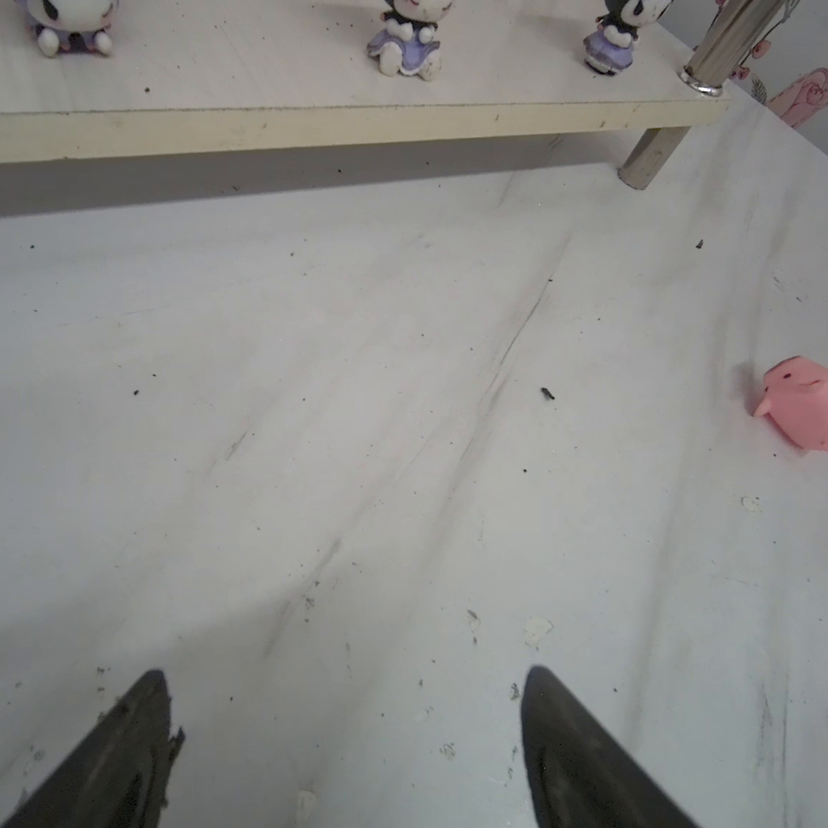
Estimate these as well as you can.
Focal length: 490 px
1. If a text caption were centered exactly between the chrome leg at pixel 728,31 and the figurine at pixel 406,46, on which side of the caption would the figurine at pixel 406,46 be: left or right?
left
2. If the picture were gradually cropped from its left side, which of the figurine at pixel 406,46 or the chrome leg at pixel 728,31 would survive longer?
the chrome leg
